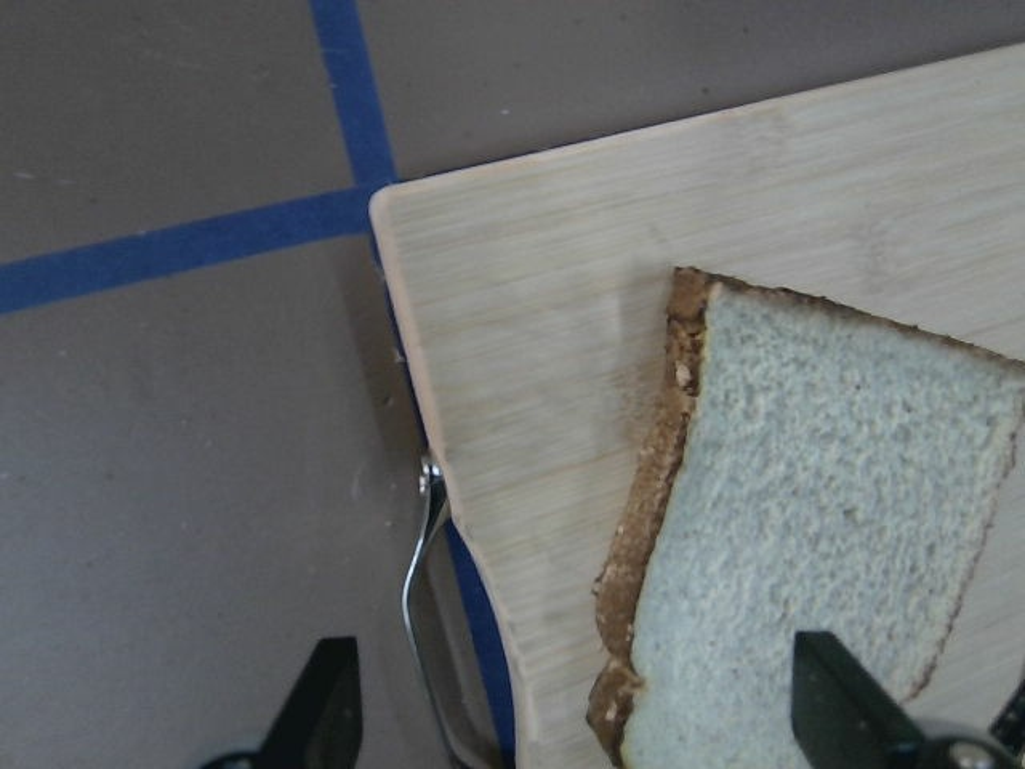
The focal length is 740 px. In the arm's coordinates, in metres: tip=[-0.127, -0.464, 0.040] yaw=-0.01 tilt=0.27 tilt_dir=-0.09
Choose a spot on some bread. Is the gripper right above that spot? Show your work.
Bread: pixel (824, 463)
Spot straight below the gripper: (531, 597)
Error right in the image ≈ 0.073 m
Error up in the image ≈ 0.033 m
Image right, in the arm's axes = (cos(yaw), sin(yaw)) = (cos(-0.01), sin(-0.01)) = (1.000, -0.010)
Image up, in the arm's axes = (-sin(yaw), cos(yaw)) = (0.010, 1.000)
Move = error right · image right + error up · image up = 0.073 · (1.000, -0.010) + 0.033 · (0.010, 1.000) = (0.073, 0.032) m
New position = tip + move = (-0.127, -0.464) + (0.073, 0.032) = (-0.054, -0.432) m
Distance to move = √(0.073² + 0.032²) = 0.080 m
Lined up (within 0.02 m)? 0.080 ≥ 0.02, so no
